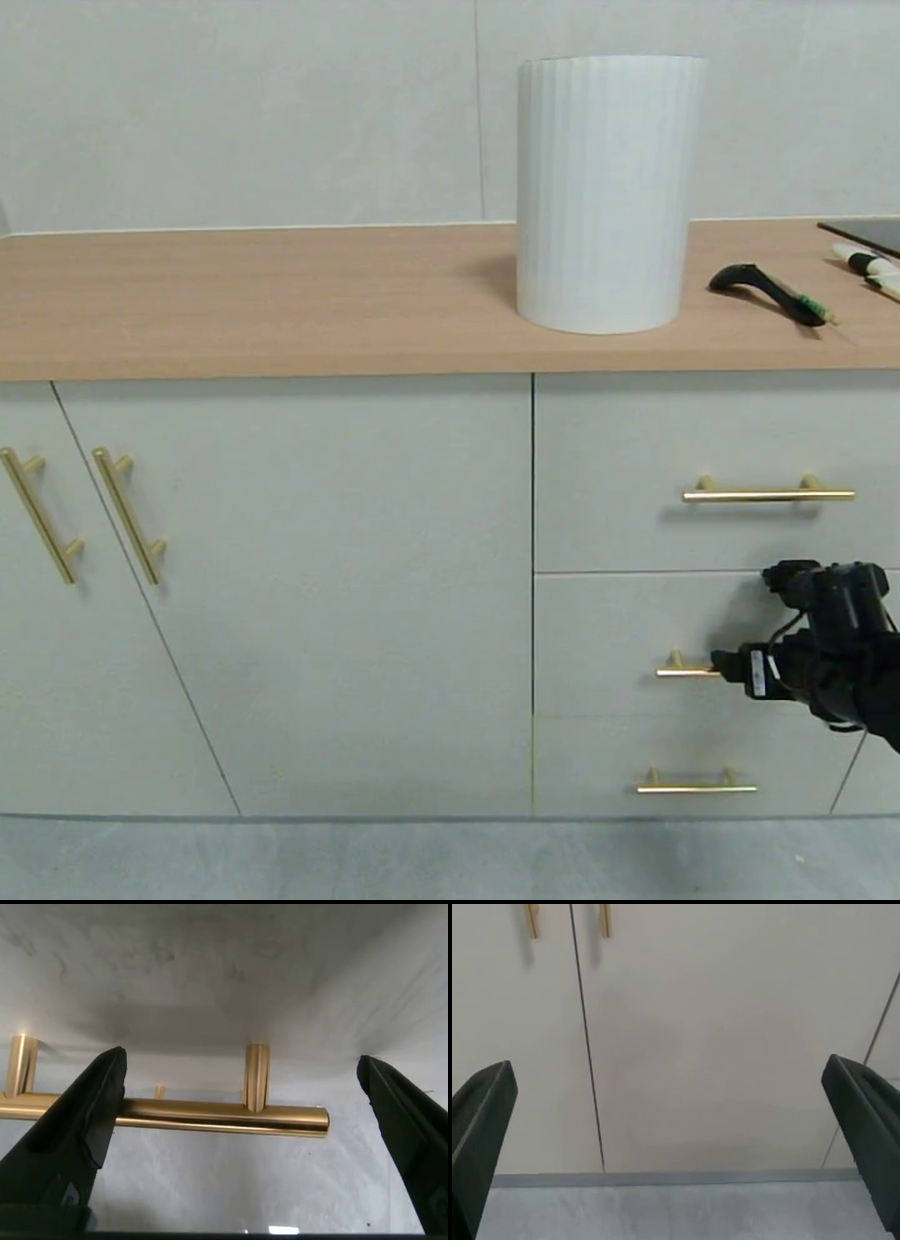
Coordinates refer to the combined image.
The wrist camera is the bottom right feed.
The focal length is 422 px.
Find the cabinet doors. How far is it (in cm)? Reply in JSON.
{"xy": [746, 996], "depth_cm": 53.8}
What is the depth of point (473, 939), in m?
0.481
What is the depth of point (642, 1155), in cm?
73.3
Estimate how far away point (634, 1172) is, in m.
0.759
